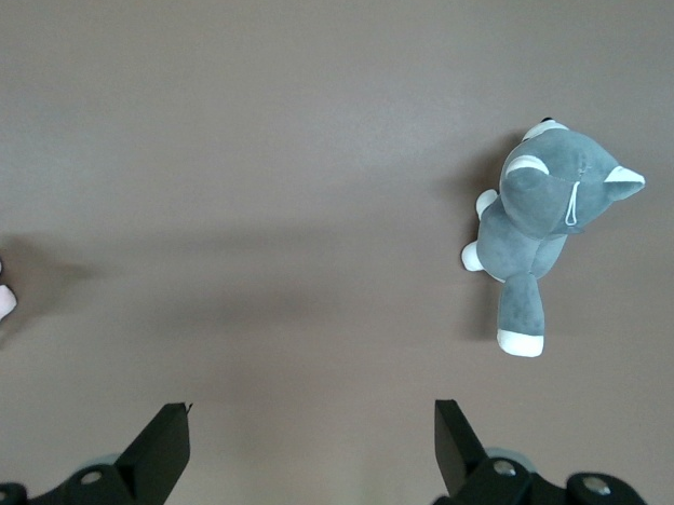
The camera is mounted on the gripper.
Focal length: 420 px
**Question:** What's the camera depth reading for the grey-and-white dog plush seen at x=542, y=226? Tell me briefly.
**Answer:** The grey-and-white dog plush seen at x=542, y=226 has a depth from the camera of 447 mm.

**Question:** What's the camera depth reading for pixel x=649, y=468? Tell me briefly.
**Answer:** Pixel x=649, y=468 has a depth from the camera of 637 mm.

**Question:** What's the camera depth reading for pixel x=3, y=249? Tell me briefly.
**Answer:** Pixel x=3, y=249 has a depth from the camera of 580 mm.

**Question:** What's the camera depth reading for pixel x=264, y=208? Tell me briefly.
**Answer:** Pixel x=264, y=208 has a depth from the camera of 568 mm.

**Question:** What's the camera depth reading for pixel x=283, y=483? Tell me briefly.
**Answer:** Pixel x=283, y=483 has a depth from the camera of 646 mm.

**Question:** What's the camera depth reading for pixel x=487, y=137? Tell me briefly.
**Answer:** Pixel x=487, y=137 has a depth from the camera of 549 mm.

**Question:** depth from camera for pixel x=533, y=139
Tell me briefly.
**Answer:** In camera coordinates, pixel x=533, y=139 has a depth of 441 mm.

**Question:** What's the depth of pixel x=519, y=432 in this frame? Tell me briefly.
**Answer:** The z-distance from the camera to pixel x=519, y=432 is 627 mm.

